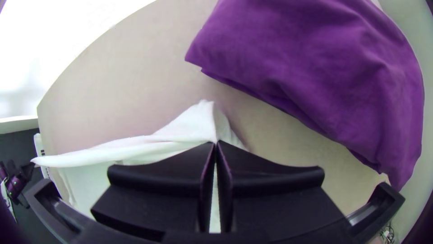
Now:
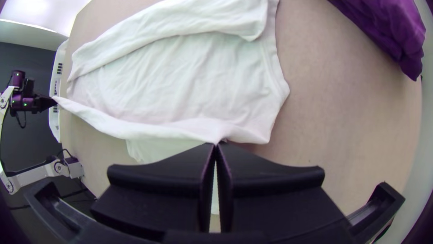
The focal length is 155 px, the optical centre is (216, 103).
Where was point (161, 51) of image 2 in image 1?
hidden
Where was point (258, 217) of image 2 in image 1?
on the gripper
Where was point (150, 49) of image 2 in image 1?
hidden
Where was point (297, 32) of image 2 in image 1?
hidden
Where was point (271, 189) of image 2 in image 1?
on the gripper
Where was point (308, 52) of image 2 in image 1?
hidden
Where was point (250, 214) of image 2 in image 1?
on the gripper
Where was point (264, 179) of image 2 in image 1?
on the gripper
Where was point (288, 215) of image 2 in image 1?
on the gripper
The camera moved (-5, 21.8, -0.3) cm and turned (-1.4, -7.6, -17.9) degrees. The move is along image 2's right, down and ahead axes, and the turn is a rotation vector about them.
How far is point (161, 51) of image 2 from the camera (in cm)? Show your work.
In image 1: hidden, so can't triangulate
Estimated depth ~ 23.3 cm
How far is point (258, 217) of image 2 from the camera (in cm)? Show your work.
In image 1: it moves with the camera, so can't triangulate
Estimated depth ~ 3.0 cm
